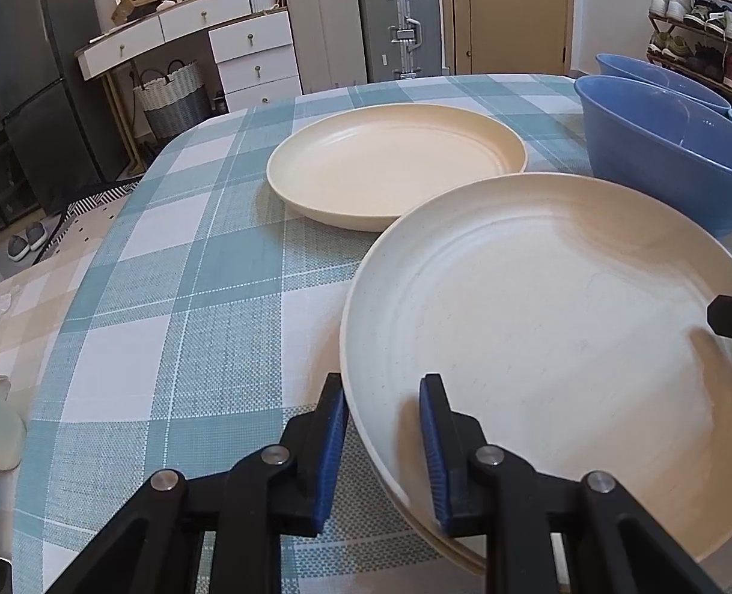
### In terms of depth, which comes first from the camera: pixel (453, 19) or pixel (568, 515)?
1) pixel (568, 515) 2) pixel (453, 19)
1

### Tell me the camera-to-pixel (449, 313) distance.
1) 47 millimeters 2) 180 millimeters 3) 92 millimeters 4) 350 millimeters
2

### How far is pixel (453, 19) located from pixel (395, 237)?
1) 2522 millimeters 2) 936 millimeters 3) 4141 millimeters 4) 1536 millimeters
1

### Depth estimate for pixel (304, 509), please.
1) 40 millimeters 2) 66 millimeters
2

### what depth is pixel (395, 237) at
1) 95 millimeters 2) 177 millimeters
2

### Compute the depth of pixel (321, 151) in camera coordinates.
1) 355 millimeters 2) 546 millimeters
1

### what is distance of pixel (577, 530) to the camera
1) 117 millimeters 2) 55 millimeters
2

